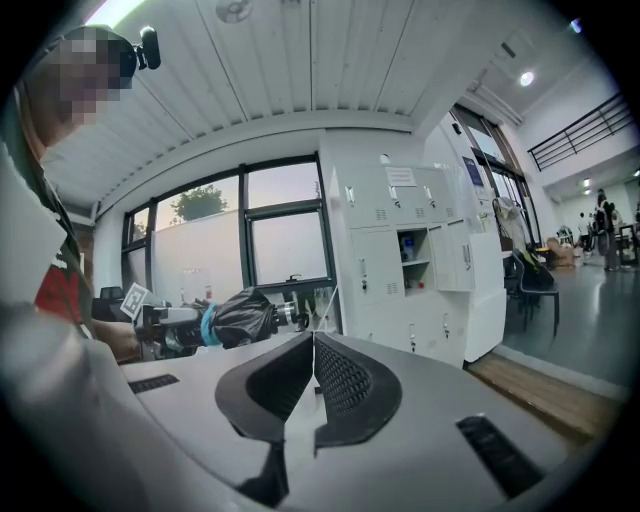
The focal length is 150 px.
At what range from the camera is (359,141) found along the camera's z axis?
4.736 ft

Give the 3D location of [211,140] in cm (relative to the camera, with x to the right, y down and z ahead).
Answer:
(-125.3, -134.6, 128.1)

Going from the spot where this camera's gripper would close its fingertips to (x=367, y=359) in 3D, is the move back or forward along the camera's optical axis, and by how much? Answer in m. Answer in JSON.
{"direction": "back", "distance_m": 0.040}

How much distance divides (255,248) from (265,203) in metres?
0.53

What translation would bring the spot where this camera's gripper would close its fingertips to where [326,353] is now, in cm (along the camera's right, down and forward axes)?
(1.2, 1.1, -1.8)

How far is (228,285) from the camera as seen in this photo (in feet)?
4.95

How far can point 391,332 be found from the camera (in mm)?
813

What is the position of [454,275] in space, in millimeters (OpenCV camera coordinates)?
(813, 118, 726)

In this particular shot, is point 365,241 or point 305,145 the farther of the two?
point 305,145

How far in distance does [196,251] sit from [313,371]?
2.10m

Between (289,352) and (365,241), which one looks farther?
(365,241)

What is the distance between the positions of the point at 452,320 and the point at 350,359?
126.4 centimetres

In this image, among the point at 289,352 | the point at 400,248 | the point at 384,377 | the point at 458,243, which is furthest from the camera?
the point at 400,248

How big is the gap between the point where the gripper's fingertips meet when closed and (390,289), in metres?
0.86

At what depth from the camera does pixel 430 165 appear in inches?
56.23

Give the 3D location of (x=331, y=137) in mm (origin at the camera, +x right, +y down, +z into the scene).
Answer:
(139, -1328, 1440)

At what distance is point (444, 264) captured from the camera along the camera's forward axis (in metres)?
0.79

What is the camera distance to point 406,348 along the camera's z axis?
2.637ft

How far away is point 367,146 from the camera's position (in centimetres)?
144.1

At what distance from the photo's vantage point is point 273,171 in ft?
5.46

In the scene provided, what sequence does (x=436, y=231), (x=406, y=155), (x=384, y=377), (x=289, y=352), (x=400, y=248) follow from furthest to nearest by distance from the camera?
(x=406, y=155)
(x=400, y=248)
(x=436, y=231)
(x=289, y=352)
(x=384, y=377)

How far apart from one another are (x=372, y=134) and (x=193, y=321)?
2.17 metres

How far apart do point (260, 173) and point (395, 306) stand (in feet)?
6.43

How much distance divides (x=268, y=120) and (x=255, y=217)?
111.6 cm

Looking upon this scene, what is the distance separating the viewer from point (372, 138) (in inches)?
57.12

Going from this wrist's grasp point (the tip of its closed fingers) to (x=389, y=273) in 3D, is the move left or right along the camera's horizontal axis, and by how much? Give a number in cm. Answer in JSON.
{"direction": "right", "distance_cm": 42.3}

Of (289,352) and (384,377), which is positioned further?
(289,352)
